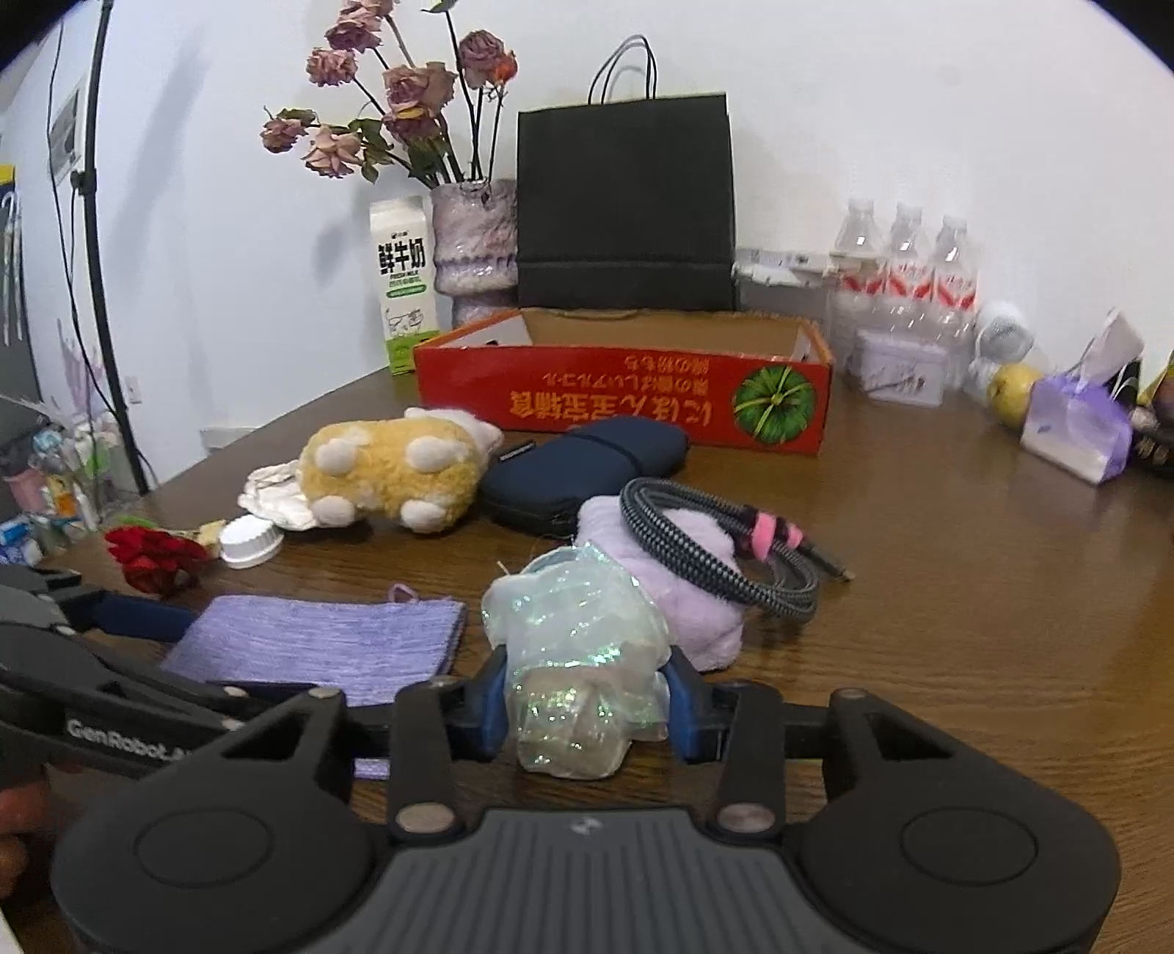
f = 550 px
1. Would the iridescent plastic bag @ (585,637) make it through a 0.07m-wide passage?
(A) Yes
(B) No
(A)
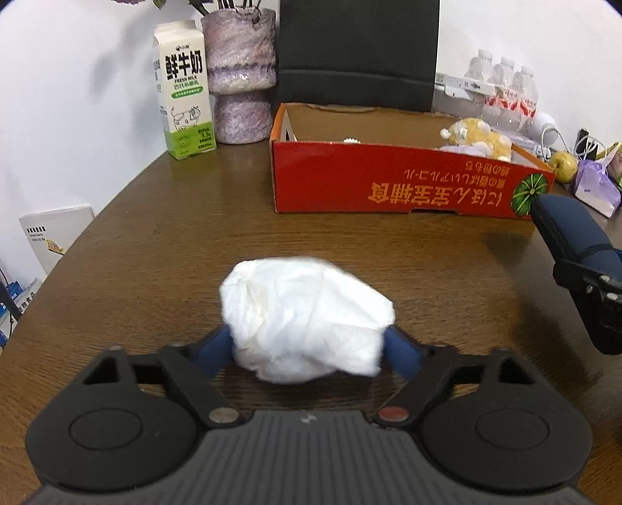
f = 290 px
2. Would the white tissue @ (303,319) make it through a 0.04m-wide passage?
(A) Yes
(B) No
(B)
